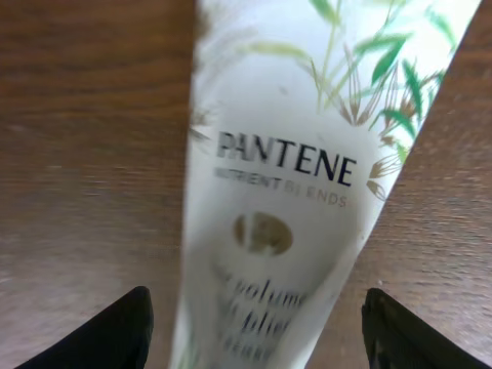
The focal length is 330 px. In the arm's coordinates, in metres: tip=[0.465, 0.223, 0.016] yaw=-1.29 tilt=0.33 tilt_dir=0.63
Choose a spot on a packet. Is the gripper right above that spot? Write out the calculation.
Packet: pixel (271, 108)
Going straight down, the gripper lands at: (261, 277)
Error right in the picture ≈ 0.003 m
Error up in the picture ≈ 0.056 m
Picture right, in the arm's axes = (cos(yaw), sin(yaw)) = (cos(-1.29), sin(-1.29)) = (0.277, -0.961)
Picture up, in the arm's axes = (-sin(yaw), cos(yaw)) = (0.961, 0.277)
Move = error right × picture right + error up × picture up = 0.003 × (0.277, -0.961) + 0.056 × (0.961, 0.277) = (0.055, 0.013) m
New position = tip + move = (0.465, 0.223) + (0.055, 0.013) = (0.520, 0.236) m
Length of the move = √(0.055² + 0.013²) = 0.057 m
Lined up (within 0.02 m)? 0.057 ≥ 0.02, so no
